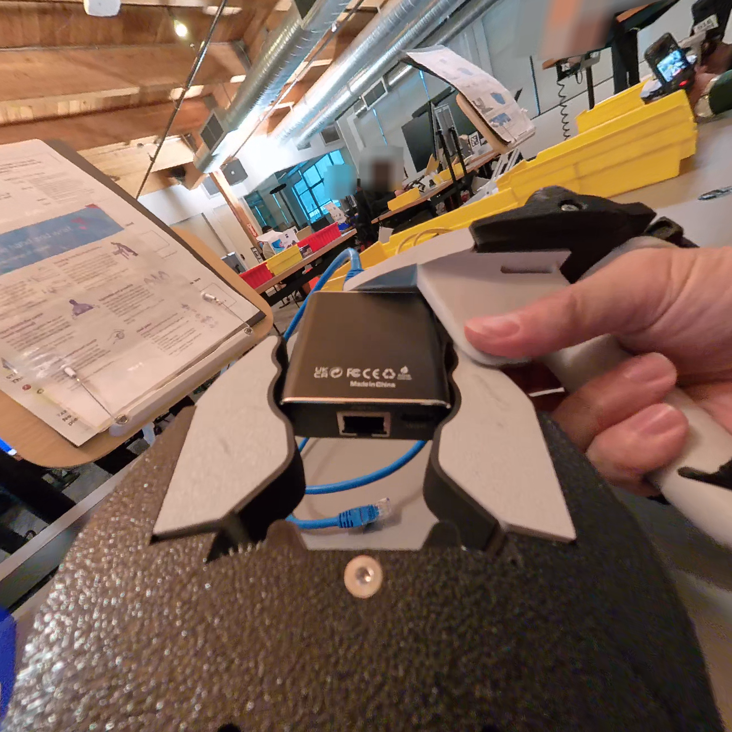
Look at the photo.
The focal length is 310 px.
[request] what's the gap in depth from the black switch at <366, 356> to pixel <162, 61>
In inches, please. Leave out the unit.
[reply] 140.6
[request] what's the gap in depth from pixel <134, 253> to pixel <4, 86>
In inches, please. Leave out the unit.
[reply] 93.4
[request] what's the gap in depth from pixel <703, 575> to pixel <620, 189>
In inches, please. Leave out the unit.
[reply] 16.7
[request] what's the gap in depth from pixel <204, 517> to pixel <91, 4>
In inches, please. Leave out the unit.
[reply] 90.4
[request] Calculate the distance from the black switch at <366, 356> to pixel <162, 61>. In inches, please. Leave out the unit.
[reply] 222.6
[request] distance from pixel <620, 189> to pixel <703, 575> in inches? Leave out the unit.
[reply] 26.2
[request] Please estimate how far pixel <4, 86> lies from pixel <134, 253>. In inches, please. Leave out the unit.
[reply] 177.4
